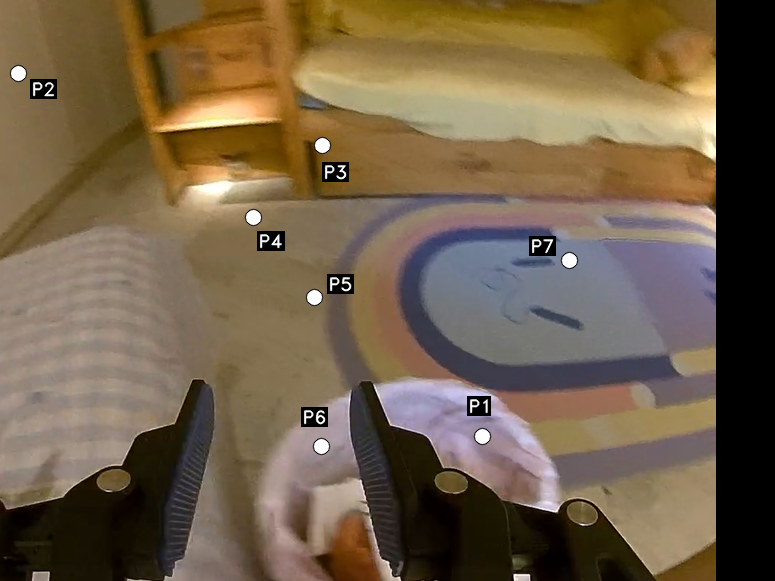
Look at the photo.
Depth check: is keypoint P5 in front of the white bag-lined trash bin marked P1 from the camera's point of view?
no
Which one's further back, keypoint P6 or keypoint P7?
Keypoint P7, by depth.
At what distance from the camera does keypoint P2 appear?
It's roughly 1.199 m from the lens.
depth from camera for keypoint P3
Roughly 1.254 m from the viewpoint.
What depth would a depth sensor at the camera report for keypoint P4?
It's roughly 1.307 m from the lens.
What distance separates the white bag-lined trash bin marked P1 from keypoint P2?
Around 1.853 m, point to point.
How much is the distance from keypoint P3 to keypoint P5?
Best guess: 0.497 m.
